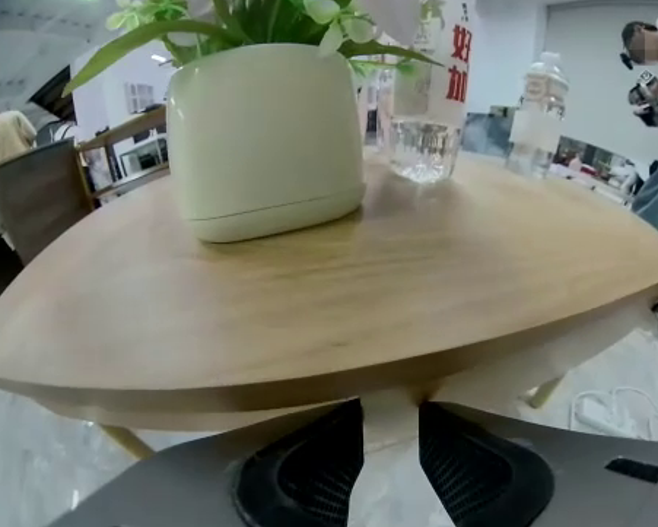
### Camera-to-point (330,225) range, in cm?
10.4 cm

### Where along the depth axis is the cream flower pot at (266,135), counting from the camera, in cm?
8.0 cm

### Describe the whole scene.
A pale wooden table with a curved edge holds a cream-green pot of leafy plants, with clear bottles beside it. Two black gripper fingers point toward the table from below. Behind it is a bright indoor room with a chair and shelving on the left and a person partly visible on the right.

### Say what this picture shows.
A gripper faces a light wooden table that holds a potted plant and clear plastic bottles.

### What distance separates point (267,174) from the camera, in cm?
8.6 cm

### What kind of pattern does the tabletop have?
A light wood grain

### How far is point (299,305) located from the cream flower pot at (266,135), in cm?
6.4 cm

